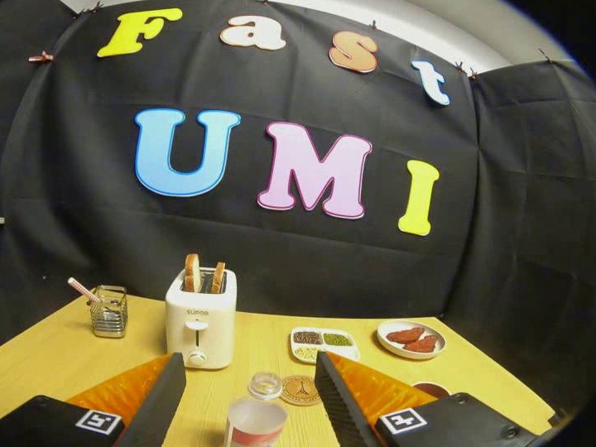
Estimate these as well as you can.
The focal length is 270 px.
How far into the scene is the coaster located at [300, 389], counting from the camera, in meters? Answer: Approx. 0.383 meters.
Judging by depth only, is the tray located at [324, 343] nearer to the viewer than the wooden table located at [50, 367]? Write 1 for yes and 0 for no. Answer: 0
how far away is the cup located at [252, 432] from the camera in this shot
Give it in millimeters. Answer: Approx. 173 millimeters.
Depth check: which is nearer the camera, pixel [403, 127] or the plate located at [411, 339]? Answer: The plate located at [411, 339].
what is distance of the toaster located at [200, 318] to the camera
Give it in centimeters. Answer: Approx. 38.7 centimeters.
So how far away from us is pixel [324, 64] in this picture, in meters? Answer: Approx. 0.867 meters.
